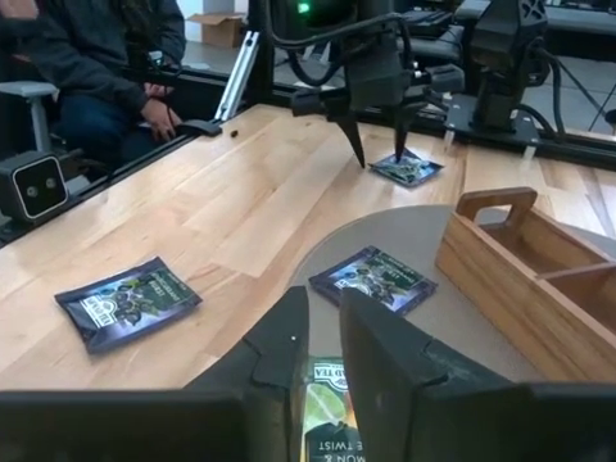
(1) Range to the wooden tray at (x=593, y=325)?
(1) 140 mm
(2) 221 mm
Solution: 2
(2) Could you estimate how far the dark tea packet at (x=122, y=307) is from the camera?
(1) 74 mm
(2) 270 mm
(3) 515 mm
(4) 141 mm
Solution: 2
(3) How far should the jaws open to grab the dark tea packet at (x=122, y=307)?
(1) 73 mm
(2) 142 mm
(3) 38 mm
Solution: 1
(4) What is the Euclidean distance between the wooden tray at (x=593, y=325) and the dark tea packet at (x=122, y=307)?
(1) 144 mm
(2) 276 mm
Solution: 2
